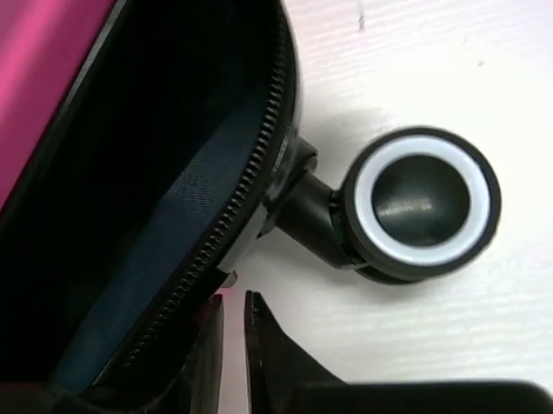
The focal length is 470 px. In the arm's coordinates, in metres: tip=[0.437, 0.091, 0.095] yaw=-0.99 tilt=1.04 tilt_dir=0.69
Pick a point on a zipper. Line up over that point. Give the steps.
Zipper: pixel (250, 200)
Spot straight below the gripper: (233, 304)
Gap right in the picture ~ 0.014 m
Gap up in the picture ~ 0.025 m
Picture right, in the arm's axes = (cos(yaw), sin(yaw)) = (cos(-0.99), sin(-0.99)) = (0.549, -0.836)
Picture up, in the arm's axes = (-sin(yaw), cos(yaw)) = (0.836, 0.549)
Move = gap right * picture right + gap up * picture up = 0.014 * (0.549, -0.836) + 0.025 * (0.836, 0.549) = (0.029, 0.002) m
Target = tip + move = (0.437, 0.091) + (0.029, 0.002) = (0.466, 0.093) m
Distance to move = sqrt(0.029**2 + 0.002**2) = 0.029 m
Lined up before moving (within 0.02 m)? 0.029 >= 0.02, so no
